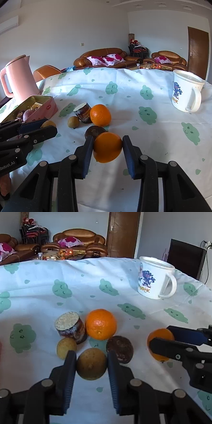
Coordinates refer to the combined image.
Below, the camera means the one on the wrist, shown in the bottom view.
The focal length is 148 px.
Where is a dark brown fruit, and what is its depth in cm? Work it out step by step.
Position in the image: (120, 349)
Endpoints: (109, 338), (132, 357)
Apparent span = √((132 − 109)² + (357 − 338)²) = 30 px
True span ≈ 3.9 cm
Distance = focal length × true span / apparent span = 148 × 3.9 / 30 = 19.2 cm
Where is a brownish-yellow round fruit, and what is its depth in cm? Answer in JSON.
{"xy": [91, 363], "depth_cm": 10.8}
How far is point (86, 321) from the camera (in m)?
0.213
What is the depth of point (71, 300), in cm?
30.9
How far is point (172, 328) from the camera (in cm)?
16.7
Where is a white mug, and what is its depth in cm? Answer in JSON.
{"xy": [156, 282], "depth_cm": 33.6}
